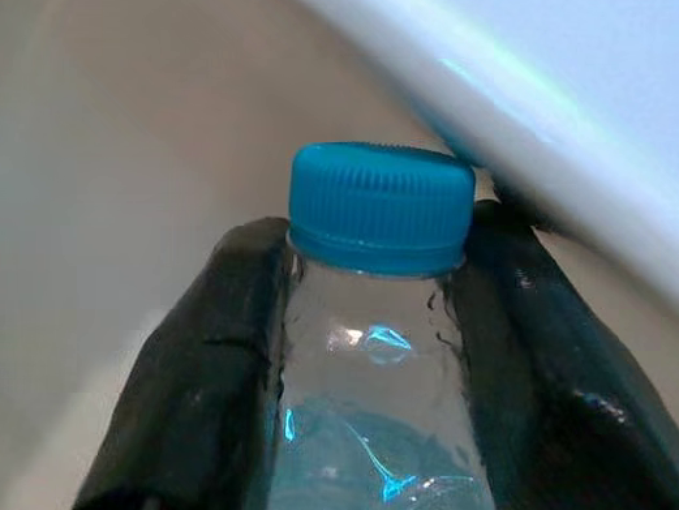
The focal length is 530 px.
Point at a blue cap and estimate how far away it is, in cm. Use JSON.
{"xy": [382, 205], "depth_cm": 7.2}
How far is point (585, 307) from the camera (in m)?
0.066
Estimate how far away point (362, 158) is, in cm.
7.4
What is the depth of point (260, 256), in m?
0.077
